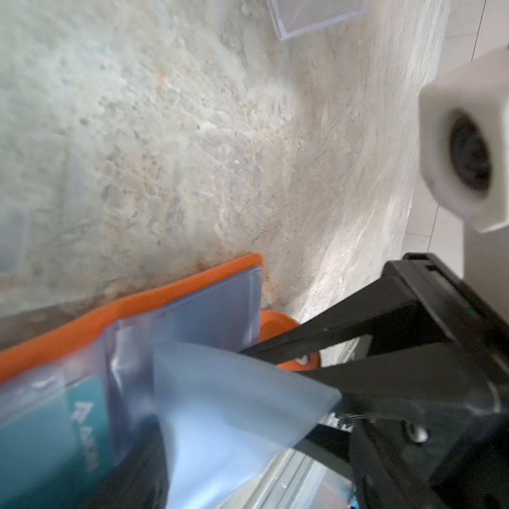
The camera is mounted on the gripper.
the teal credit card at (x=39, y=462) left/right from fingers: 0.044 meters to the left.
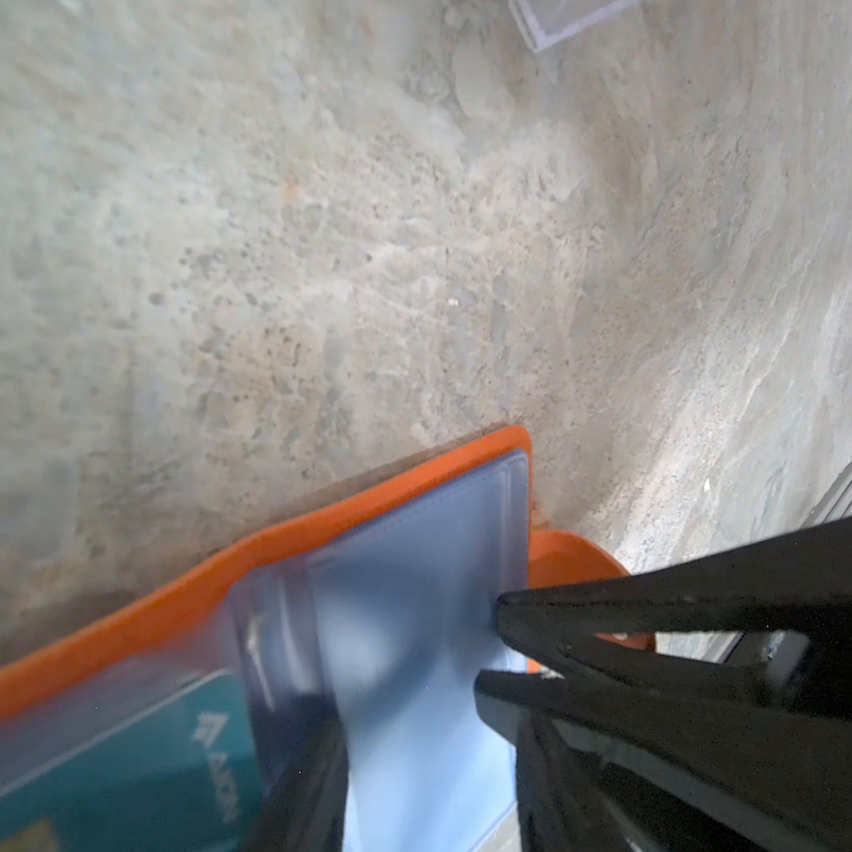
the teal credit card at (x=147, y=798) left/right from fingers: 0.034 meters to the left.
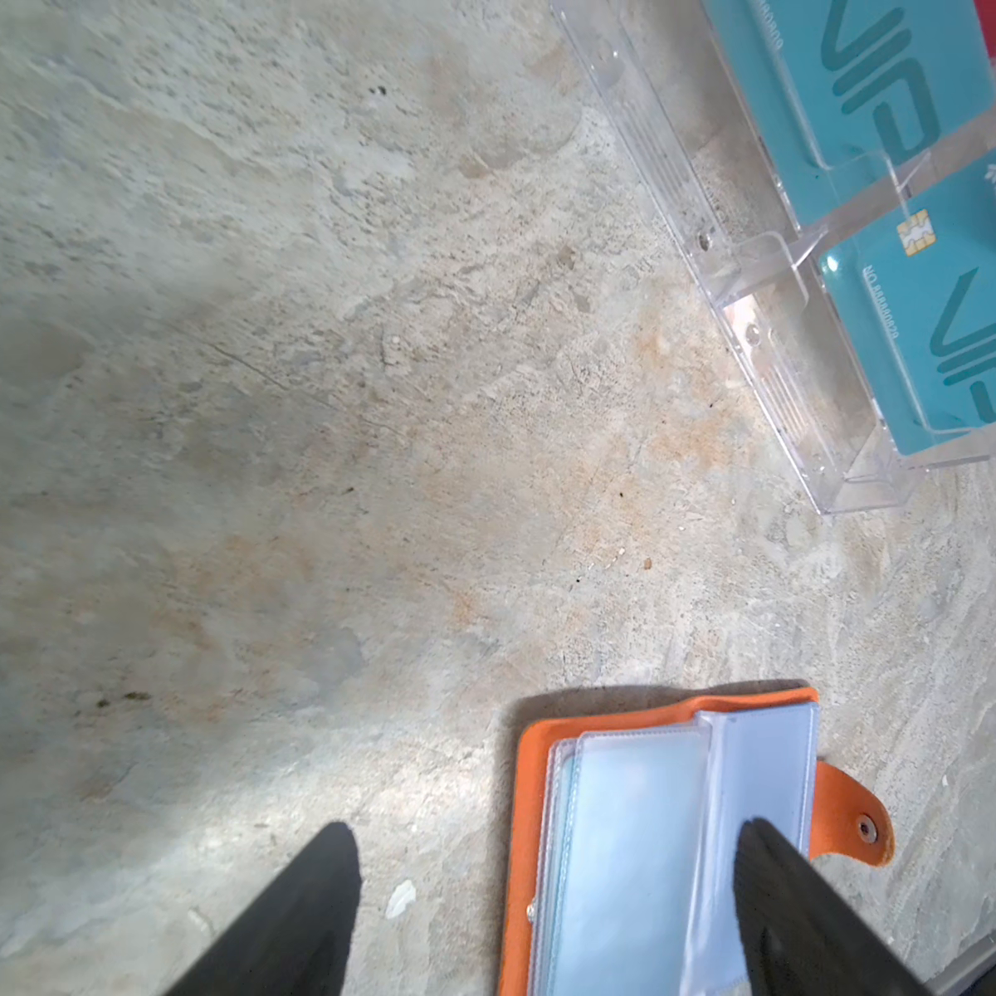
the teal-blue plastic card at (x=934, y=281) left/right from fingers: 0.134 meters to the right.
